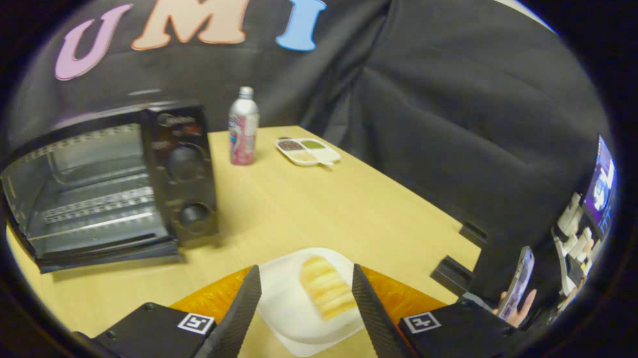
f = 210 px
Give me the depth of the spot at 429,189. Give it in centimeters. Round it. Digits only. 80
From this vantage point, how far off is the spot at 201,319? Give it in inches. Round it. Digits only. 2
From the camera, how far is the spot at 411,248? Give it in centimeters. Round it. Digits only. 30
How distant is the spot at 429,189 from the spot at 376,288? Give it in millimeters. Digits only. 814
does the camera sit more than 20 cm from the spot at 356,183 Yes.
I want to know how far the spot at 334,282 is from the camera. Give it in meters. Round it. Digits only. 0.21
